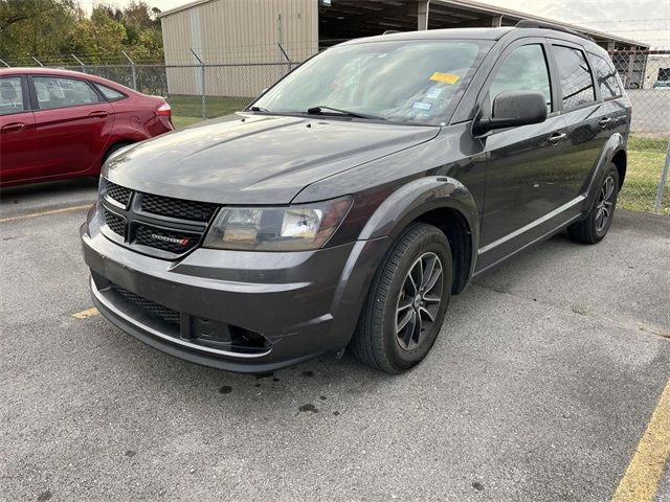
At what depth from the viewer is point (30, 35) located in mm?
28109

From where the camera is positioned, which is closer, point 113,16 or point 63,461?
point 63,461

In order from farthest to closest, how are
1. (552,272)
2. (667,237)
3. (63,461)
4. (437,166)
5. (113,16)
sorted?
(113,16) > (667,237) > (552,272) > (437,166) > (63,461)

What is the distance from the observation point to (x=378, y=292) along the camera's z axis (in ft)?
8.29

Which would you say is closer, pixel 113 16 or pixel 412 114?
pixel 412 114

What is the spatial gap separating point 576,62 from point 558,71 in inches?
19.7

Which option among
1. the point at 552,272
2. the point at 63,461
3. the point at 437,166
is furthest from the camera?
the point at 552,272

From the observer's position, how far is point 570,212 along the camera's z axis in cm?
432

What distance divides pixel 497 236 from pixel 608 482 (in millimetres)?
1630

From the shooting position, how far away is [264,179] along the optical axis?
233 cm

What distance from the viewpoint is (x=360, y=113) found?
3.24 metres

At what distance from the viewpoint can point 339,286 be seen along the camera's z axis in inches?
91.4

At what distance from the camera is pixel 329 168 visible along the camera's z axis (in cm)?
239

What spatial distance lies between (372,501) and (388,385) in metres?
0.80

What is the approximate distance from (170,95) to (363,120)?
81.8ft

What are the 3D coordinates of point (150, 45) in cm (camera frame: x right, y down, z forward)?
(-1727, -1923, 5044)

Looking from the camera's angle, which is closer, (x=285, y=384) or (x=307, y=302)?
(x=307, y=302)

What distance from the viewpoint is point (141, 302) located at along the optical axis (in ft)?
8.58

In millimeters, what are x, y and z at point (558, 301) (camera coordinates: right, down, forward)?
(1594, 362, 3848)

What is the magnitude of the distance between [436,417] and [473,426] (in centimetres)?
17

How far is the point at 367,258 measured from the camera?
7.82ft

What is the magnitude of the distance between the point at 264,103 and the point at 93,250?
1721 millimetres

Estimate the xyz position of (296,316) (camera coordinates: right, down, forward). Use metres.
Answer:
(-0.16, 0.27, 2.24)
